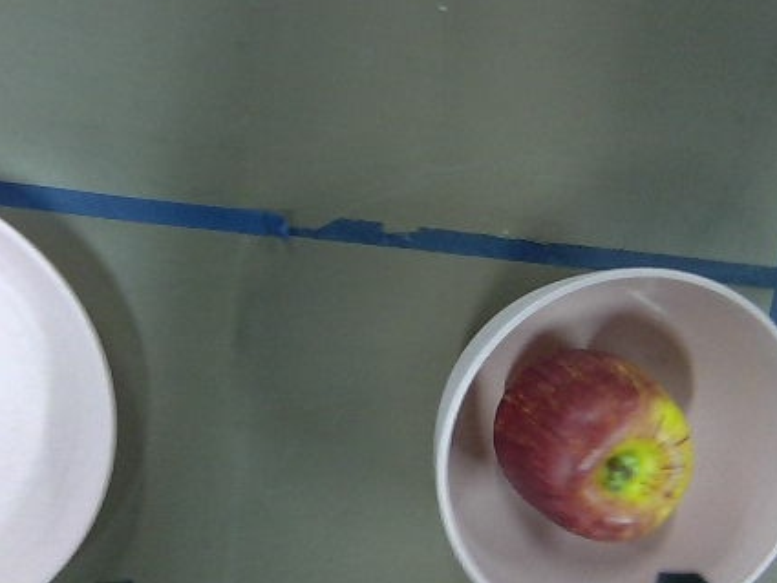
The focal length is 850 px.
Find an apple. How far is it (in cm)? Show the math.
Position in the image: (593, 439)
Edge pixels: (513, 380), (676, 507)
Apparent size = √((676 − 513)² + (507 − 380)²) = 207 px
Physical size ≈ 7.9 cm
Distance from the camera = focal length × physical size ÷ apparent size = 850 × 7.9 ÷ 207 = 32.4 cm
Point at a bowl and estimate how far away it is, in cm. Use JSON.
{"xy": [697, 337], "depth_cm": 35.4}
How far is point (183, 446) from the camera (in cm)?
36.9
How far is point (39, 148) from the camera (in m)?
0.342
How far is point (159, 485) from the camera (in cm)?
37.1
